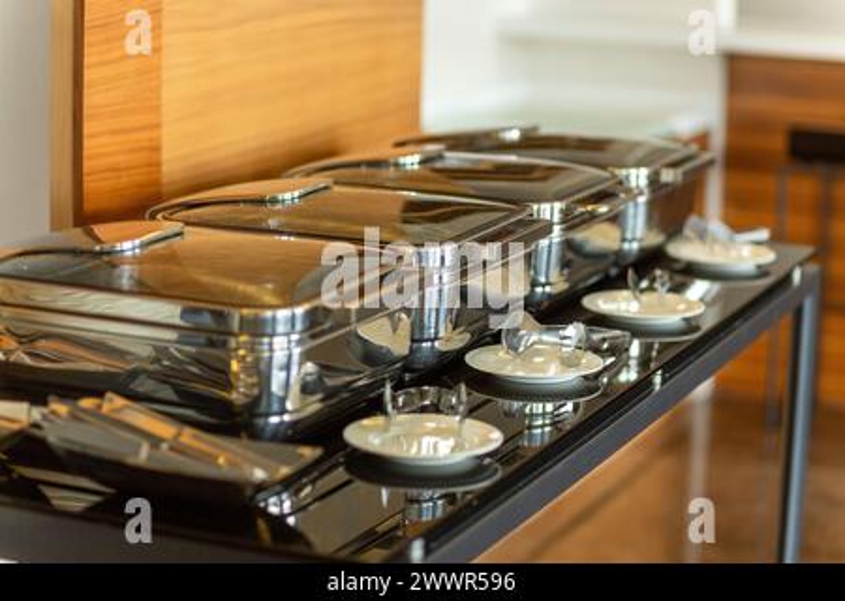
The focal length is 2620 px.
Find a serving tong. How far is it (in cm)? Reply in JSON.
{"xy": [562, 339], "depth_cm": 293.6}
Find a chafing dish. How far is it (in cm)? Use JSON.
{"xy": [385, 231], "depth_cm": 284.2}
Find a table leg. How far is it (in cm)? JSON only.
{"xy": [798, 421], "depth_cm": 377.2}
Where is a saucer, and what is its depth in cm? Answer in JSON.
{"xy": [423, 438], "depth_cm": 263.5}
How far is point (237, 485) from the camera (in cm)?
245.8
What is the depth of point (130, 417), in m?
2.527
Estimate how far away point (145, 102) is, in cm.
308.7
